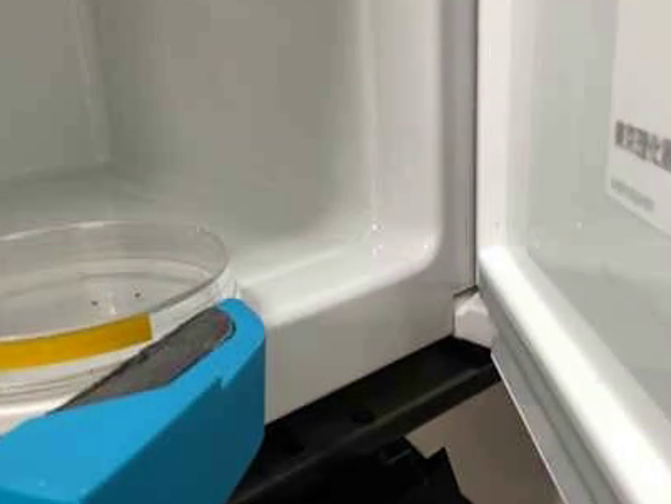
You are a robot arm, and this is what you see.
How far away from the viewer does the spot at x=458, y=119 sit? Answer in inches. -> 9.6 inches
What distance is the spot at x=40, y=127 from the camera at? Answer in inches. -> 15.5 inches
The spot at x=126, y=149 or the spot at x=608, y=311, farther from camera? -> the spot at x=126, y=149
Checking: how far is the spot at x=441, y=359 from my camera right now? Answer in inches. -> 10.8 inches
